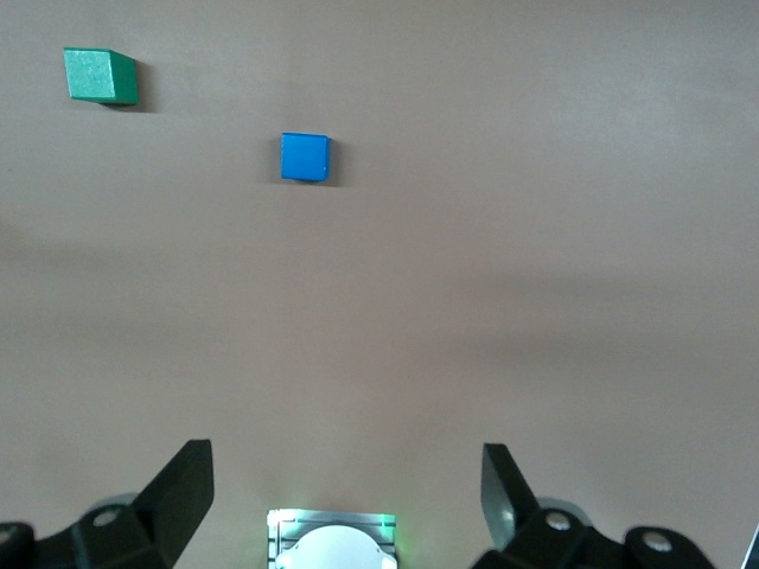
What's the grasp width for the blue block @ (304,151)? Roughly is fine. 0.05 m
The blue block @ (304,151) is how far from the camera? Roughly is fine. 0.50 m
